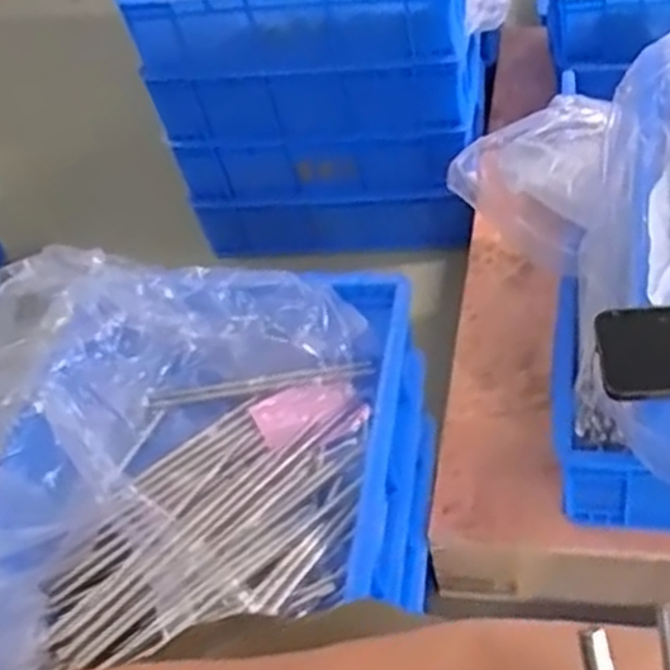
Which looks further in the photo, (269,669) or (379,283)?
(379,283)

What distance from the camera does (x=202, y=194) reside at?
125.5 centimetres

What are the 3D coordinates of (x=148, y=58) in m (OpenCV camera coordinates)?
(-0.226, -0.338, 1.111)

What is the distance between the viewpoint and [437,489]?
878 mm

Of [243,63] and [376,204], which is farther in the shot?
[376,204]

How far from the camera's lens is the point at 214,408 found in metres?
0.864

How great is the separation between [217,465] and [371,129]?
52.5 cm

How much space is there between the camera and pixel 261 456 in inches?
31.30

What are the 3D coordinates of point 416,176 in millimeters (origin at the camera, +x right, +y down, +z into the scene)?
(107, -210, 1181)

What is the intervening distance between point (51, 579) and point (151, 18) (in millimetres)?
646

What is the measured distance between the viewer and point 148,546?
0.758 metres

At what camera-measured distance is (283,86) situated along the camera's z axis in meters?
1.107

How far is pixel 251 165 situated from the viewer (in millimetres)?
1212

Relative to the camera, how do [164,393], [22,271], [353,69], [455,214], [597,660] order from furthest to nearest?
[455,214] → [353,69] → [22,271] → [164,393] → [597,660]

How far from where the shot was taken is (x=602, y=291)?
0.754m

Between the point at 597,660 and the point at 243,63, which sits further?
the point at 243,63

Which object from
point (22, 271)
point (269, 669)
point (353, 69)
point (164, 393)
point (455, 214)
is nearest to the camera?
point (269, 669)

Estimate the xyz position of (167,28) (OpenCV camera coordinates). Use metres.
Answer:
(-0.197, -0.363, 1.068)

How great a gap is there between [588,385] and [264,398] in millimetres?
289

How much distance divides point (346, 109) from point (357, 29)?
4.92 inches

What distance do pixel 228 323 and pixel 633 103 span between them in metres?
0.415

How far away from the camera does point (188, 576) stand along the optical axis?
733 mm

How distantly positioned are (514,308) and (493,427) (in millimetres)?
171
